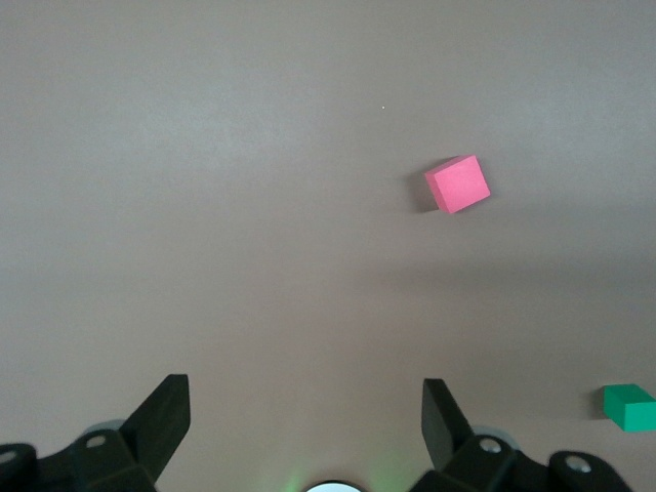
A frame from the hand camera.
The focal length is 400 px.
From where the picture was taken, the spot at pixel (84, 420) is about 692 millimeters away.
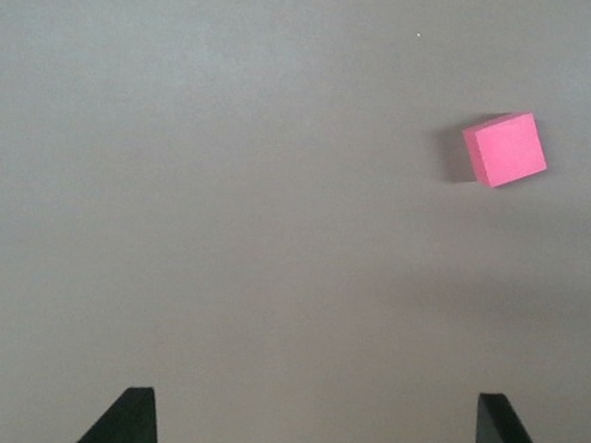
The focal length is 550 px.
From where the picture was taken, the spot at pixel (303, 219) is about 617 millimeters away.
